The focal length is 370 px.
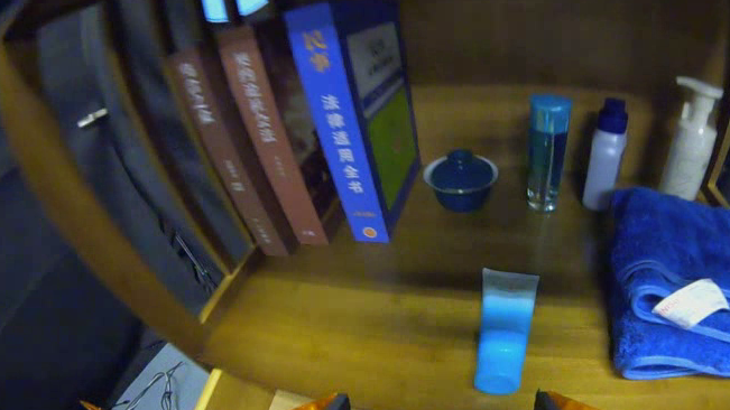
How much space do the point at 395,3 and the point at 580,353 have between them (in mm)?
417

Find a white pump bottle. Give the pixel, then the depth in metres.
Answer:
[690, 139], 0.240 metres

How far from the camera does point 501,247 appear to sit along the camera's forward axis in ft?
1.10

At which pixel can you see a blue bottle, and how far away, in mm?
(550, 151), 313 mm

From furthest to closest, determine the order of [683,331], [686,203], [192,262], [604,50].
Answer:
[192,262], [604,50], [686,203], [683,331]

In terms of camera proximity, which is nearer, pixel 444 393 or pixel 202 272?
pixel 444 393

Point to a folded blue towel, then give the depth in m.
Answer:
(702, 285), 0.157 m

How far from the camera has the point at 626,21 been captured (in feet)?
0.87

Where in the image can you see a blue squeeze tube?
[506,332]

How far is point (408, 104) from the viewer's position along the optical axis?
0.41 m

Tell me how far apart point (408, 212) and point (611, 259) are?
23.3 cm

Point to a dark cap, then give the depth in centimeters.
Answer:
(611,118), 28.0 centimeters

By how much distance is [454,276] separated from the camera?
31.9 cm

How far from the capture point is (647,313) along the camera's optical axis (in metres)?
0.17

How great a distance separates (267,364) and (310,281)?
0.10m

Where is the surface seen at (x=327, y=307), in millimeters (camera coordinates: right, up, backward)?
(-36, -104, -320)

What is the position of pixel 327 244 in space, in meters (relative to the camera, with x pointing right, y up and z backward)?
(-0.041, -0.048, -0.396)

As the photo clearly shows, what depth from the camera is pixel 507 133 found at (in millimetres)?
412

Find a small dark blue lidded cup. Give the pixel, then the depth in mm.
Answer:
[460, 179], 360 mm

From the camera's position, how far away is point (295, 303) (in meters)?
0.33

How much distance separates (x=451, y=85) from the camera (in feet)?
1.30

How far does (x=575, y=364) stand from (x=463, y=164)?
0.806ft

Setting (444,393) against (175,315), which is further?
(175,315)
